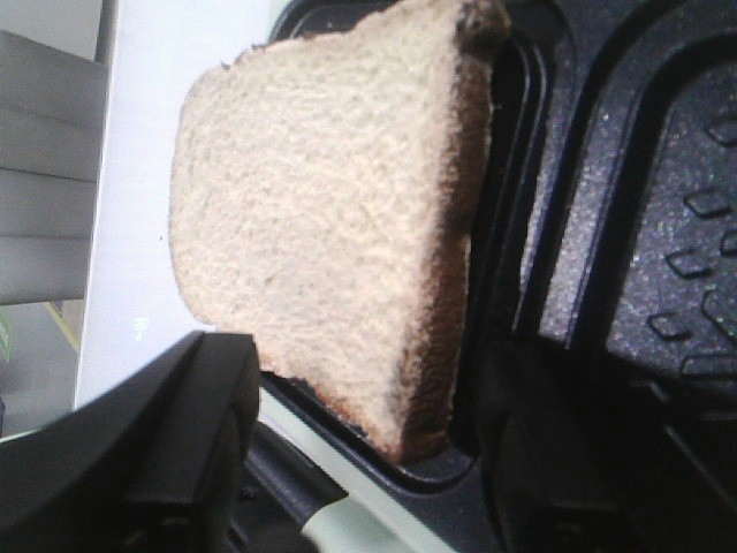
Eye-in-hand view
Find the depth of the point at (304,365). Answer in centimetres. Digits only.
15.9
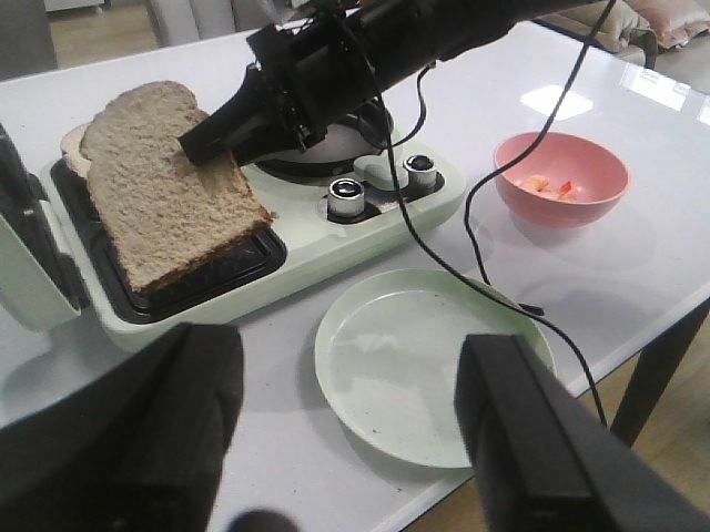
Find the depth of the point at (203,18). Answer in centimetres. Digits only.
132.5
